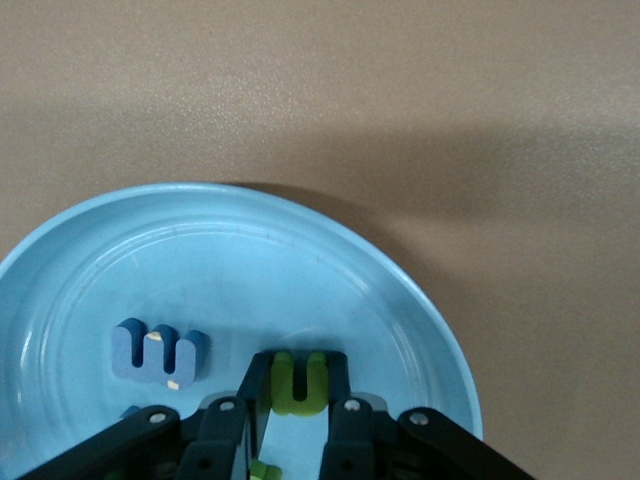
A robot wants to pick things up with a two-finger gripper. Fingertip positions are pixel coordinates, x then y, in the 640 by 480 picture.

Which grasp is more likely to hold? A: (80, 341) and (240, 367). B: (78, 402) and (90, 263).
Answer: A

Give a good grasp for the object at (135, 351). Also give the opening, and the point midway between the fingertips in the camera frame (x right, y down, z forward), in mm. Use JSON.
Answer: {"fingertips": [[150, 419], [161, 277]], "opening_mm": 69, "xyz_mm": [-71, 46, 162]}

